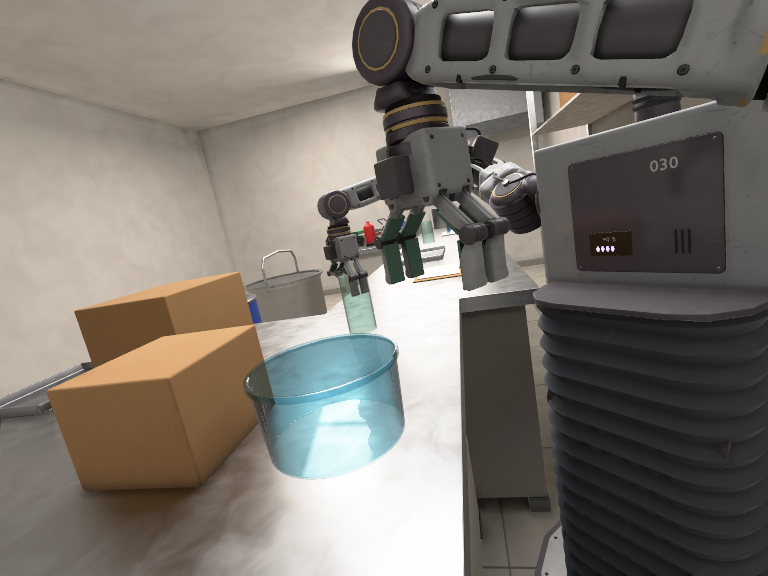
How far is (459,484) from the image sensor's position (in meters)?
0.43

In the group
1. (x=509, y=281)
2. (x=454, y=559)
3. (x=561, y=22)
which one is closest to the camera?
(x=561, y=22)

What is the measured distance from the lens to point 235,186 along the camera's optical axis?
21.158ft

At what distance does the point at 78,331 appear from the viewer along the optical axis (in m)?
3.99

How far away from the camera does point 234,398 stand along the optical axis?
0.60 metres

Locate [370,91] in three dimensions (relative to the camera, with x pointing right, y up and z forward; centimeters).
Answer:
(-20.2, 293.6, 572.9)

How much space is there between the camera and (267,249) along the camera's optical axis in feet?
21.63

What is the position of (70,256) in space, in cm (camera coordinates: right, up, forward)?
(-328.9, 33.0, 402.3)

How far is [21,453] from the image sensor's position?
717mm

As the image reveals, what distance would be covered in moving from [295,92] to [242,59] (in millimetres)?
1351

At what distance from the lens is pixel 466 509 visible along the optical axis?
42.4cm

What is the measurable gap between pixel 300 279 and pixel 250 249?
3.51 m

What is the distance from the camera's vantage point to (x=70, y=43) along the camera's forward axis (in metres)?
3.27

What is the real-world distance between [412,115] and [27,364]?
182.37 inches

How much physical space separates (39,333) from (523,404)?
4.40 m

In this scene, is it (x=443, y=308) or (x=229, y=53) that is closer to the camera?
(x=443, y=308)

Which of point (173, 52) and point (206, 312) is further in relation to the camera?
point (173, 52)

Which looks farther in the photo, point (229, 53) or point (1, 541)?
point (229, 53)

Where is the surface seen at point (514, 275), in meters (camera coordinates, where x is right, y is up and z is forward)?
(0.486, 0.047, 1.427)

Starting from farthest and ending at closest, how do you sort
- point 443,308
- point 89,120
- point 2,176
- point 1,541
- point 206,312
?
point 89,120 → point 2,176 → point 443,308 → point 206,312 → point 1,541

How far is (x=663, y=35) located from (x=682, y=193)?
16.06 inches

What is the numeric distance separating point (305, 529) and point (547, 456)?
1.58 m

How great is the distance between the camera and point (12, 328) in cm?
342.9
